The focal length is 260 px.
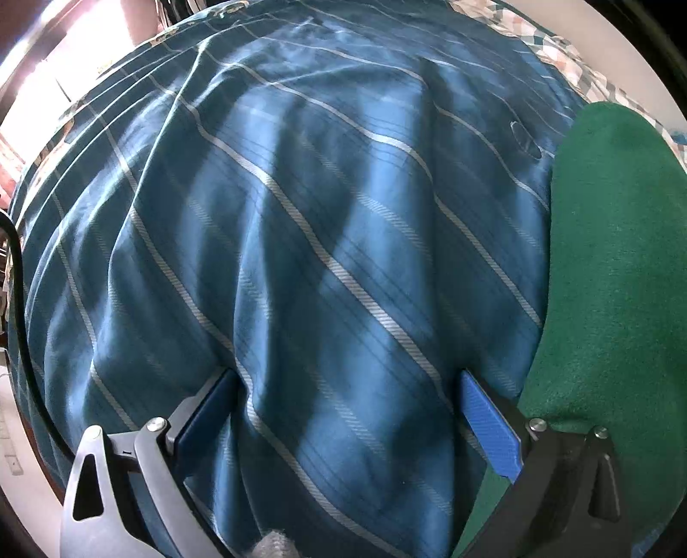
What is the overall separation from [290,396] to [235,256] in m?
0.063

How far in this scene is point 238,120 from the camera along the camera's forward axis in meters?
0.131

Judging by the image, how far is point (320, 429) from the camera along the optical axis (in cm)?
8.7

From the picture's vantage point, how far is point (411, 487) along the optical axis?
0.081 metres

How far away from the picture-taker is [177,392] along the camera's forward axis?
95mm

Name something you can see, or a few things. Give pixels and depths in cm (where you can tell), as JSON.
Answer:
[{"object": "checked sheet", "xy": [571, 65]}, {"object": "black cable", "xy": [17, 301]}, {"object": "garment", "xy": [610, 279]}, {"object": "bare bedspread", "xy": [301, 215], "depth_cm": 10.9}]

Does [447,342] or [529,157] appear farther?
[529,157]

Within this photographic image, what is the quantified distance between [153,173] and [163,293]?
0.075 metres

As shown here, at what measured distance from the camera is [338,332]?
0.320 ft

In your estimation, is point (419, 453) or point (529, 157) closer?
point (419, 453)

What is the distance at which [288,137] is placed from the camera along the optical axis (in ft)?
0.396

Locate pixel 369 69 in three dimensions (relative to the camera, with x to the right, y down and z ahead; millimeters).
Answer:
(17, -152, 136)

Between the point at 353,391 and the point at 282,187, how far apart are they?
9.0 cm

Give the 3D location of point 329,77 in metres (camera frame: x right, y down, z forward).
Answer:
(-0.011, -0.143, 0.137)

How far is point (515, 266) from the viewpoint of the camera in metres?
0.116

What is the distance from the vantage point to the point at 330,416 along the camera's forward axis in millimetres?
89

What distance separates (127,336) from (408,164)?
15.8 cm
